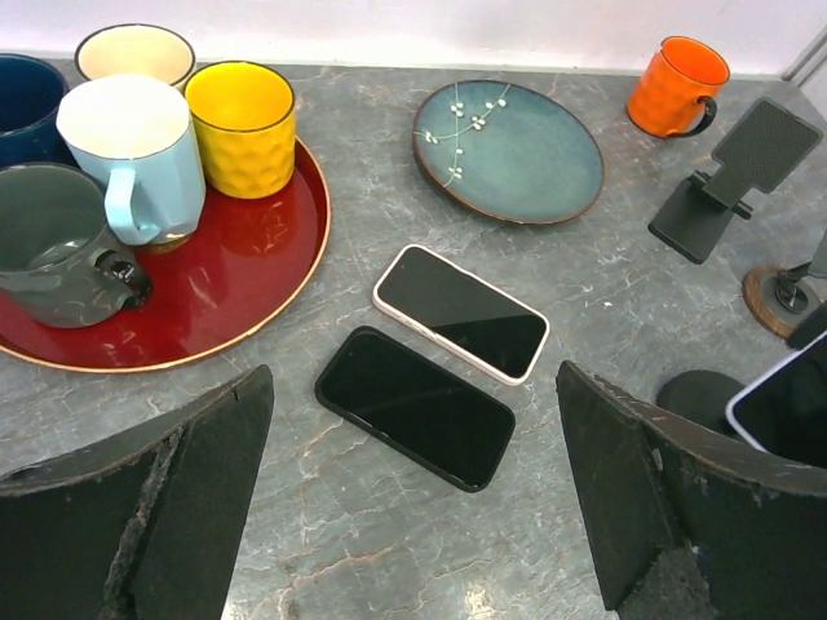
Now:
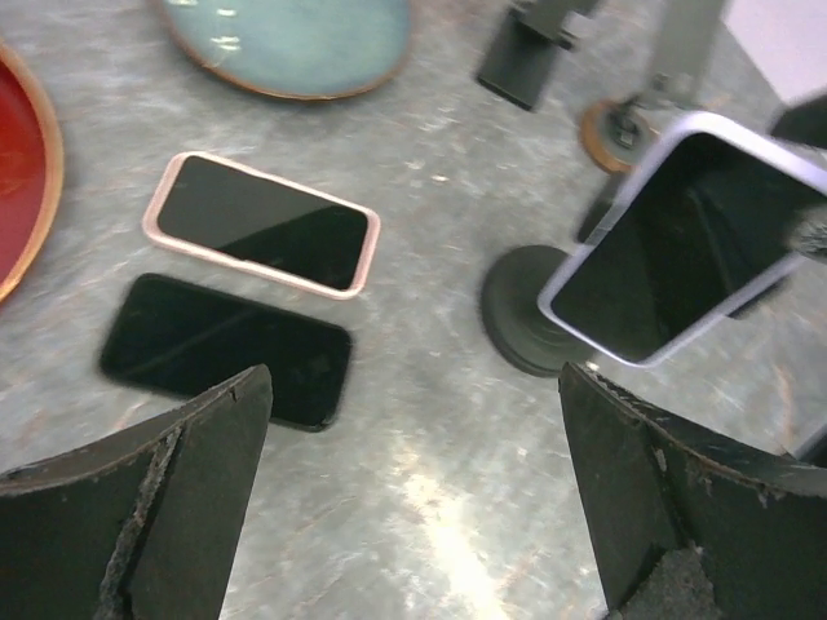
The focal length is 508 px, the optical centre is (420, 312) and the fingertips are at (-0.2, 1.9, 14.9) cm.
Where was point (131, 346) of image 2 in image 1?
[340, 379]
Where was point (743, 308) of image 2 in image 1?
out of view
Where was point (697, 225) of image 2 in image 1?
out of view
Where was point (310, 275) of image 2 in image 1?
[487, 358]
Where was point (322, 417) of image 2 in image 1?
[474, 480]
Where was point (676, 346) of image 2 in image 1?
out of view
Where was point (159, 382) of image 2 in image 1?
[355, 412]
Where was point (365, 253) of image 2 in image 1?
[534, 351]
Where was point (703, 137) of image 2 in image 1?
out of view
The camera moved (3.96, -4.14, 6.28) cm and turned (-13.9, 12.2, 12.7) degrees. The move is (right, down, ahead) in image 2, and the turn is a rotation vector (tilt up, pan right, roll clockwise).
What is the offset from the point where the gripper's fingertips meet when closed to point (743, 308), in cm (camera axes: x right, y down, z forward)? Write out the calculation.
In image 1: out of view, so can't triangulate
Depth by eye ≈ 24.1 cm
Right of the camera ≈ 15.5 cm
Down from the camera ≈ -0.2 cm
Offset = (right, down, depth) - fingertips = (15.5, -0.2, 24.1) - (-0.2, 1.9, 14.9) = (15.7, -2.1, 9.2) cm
Is that point where the fingertips would close? no
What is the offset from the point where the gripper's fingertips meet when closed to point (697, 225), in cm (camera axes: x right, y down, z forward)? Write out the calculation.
In image 1: out of view, so can't triangulate
Depth by eye ≈ 22.1 cm
Right of the camera ≈ 12.2 cm
Down from the camera ≈ -3.8 cm
Offset = (right, down, depth) - fingertips = (12.2, -3.8, 22.1) - (-0.2, 1.9, 14.9) = (12.4, -5.7, 7.2) cm
Is that point where the fingertips would close? no
